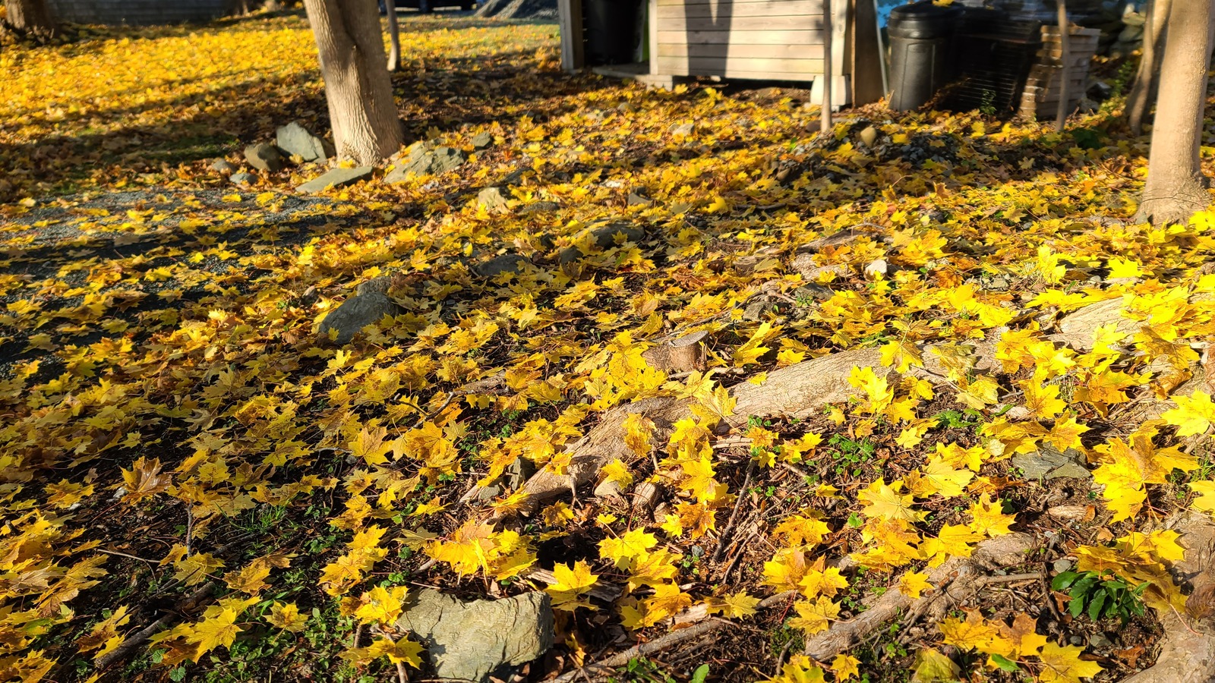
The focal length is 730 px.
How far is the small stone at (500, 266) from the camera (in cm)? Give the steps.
Endpoints: (472, 268), (529, 259)
Real span ~ 35.9 cm
Span in pixels = sqrt((529 - 472)**2 + (268 - 259)**2) = 58 px
Distance from the camera = focal length * real span / span in pixels = 730 * 35.9 / 58 = 451.8 cm
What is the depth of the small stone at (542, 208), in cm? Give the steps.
Endpoints: (521, 210), (559, 206)
Real span ~ 30.2 cm
Span in pixels = sqrt((559 - 521)**2 + (210 - 206)**2) = 38 px
Distance from the camera = focal length * real span / span in pixels = 730 * 30.2 / 38 = 580.2 cm
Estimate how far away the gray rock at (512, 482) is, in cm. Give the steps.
Endpoints: (481, 502), (530, 460)
Real span ~ 22.1 cm
Span in pixels = sqrt((530 - 481)**2 + (502 - 460)**2) = 65 px
Distance from the camera = focal length * real span / span in pixels = 730 * 22.1 / 65 = 248.2 cm
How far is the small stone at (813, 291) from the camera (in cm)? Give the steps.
Endpoints: (795, 289), (833, 294)
Real span ~ 17.9 cm
Span in pixels = sqrt((833 - 795)**2 + (294 - 289)**2) = 38 px
Distance from the camera = focal length * real span / span in pixels = 730 * 17.9 / 38 = 343.9 cm
